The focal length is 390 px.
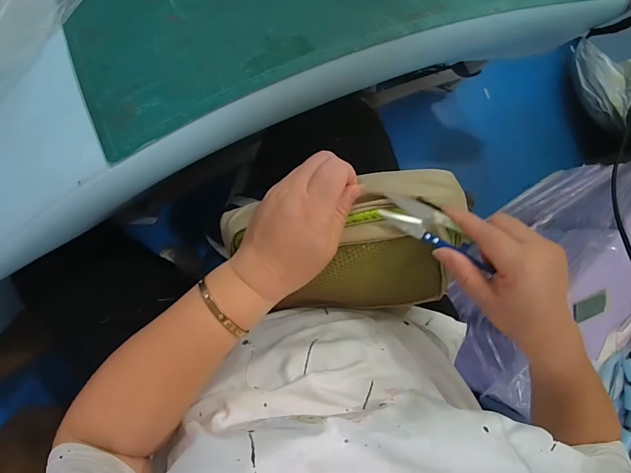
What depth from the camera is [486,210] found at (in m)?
1.082

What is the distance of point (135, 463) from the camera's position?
0.249 meters

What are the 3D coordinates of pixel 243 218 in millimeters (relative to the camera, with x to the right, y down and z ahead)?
(-63, -16, 342)

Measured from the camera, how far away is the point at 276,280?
284 millimetres

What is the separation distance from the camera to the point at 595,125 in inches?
39.99

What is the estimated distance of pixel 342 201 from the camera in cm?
29.5

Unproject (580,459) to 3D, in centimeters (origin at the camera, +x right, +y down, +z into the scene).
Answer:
(21.2, 17.2, 22.0)

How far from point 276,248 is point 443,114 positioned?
3.162 ft

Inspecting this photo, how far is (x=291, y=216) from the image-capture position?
0.277 meters

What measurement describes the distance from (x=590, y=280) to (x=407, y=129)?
0.663m

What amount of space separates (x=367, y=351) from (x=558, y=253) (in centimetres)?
18.8

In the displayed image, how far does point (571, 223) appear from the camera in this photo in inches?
30.00

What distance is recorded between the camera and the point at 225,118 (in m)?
0.355

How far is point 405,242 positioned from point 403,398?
12.8cm

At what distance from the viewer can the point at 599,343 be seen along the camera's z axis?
1.976 feet

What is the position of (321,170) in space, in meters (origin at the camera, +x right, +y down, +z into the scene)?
(0.005, -0.047, 0.280)
